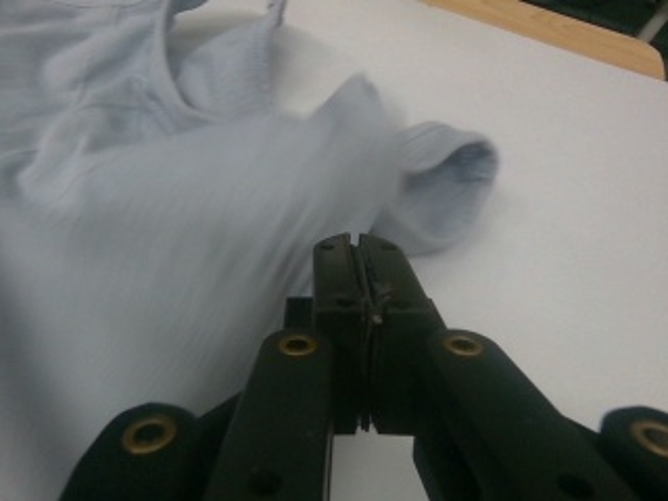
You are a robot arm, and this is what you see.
Which is nearer in depth, the point at x=149, y=113 or the point at x=376, y=282? Answer in a sentence. -> Of the point at x=376, y=282 and the point at x=149, y=113, the one nearer the lens is the point at x=376, y=282.
is the point at x=42, y=117 further away than 10 cm from cam
(yes/no) -> yes
what is distance of the point at x=625, y=140 to the camera
Give it in centimetres. Answer in a sentence. -> In this image, the depth of the point at x=625, y=140 is roughly 30.3 cm.
Estimate depth: the point at x=374, y=188. Give it in centimetres. Answer in a sentence. -> The range from the camera to the point at x=374, y=188 is 18.7 cm.
How distant is the point at x=149, y=113 from the point at x=374, y=188? Give it in centimetres. Answer in a sentence. -> The 3D distance between the point at x=374, y=188 and the point at x=149, y=113 comes to 13.9 cm.
Estimate the true distance between the point at x=307, y=335 and the point at x=625, y=140. Give it in centimetres. Answer in a sentence. -> In the real scene, the point at x=307, y=335 and the point at x=625, y=140 are separated by 31.0 cm, point to point.
From the camera's point of view, which is nearer: the point at x=149, y=57 or the point at x=307, y=335? Answer in a sentence. -> In this photo, of the point at x=149, y=57 and the point at x=307, y=335, the one closer to the camera is the point at x=307, y=335.
